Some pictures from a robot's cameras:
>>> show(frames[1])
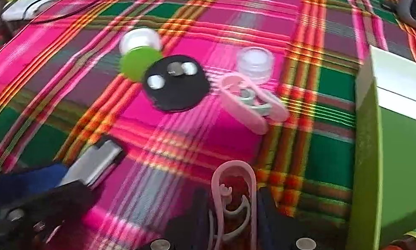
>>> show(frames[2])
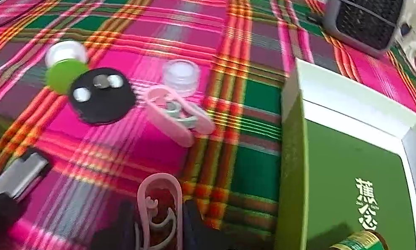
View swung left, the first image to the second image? no
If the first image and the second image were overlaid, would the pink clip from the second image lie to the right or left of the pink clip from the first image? left
